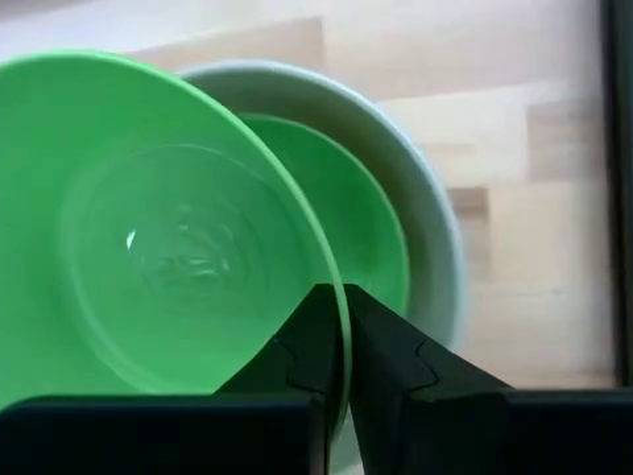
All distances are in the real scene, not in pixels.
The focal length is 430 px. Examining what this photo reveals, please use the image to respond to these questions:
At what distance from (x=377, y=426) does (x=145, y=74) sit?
0.088m

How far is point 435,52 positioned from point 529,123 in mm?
52

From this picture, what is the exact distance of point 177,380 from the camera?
13.7cm

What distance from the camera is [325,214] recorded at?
15.8 cm

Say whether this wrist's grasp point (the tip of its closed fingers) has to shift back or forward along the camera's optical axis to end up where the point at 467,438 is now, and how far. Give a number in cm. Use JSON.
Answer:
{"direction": "back", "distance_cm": 6.4}

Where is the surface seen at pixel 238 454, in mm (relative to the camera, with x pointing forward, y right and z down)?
(34, -6, 18)

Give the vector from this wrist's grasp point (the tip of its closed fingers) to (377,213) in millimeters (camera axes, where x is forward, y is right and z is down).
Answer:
(40, 14, -26)

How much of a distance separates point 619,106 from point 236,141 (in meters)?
0.157

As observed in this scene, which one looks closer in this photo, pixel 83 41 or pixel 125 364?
pixel 125 364

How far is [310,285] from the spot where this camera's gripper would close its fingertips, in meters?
0.020

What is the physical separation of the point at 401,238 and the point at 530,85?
0.337 feet

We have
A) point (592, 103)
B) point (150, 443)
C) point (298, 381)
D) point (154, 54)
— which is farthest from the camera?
point (154, 54)

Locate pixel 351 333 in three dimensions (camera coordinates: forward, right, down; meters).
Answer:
(0.089, 0.007, 0.020)

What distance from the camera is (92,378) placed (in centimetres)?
13.3

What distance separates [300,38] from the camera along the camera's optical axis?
0.207 m

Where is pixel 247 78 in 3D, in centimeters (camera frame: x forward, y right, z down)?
(14.1, -2.3, -5.3)

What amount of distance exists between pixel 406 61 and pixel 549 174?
0.081 m

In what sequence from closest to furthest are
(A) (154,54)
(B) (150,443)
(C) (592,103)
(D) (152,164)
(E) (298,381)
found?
(B) (150,443) → (E) (298,381) → (D) (152,164) → (C) (592,103) → (A) (154,54)

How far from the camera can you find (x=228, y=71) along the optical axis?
0.140 m

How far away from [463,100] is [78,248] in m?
0.168

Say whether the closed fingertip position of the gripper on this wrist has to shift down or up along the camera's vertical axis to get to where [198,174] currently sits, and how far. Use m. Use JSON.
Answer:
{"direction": "up", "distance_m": 0.036}

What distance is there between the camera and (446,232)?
135 mm

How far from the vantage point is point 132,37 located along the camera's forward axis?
8.88 inches

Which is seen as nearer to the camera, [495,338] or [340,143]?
[340,143]

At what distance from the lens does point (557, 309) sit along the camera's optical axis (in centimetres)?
19.4

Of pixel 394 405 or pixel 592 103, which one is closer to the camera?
pixel 394 405

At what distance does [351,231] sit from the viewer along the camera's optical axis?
0.157m
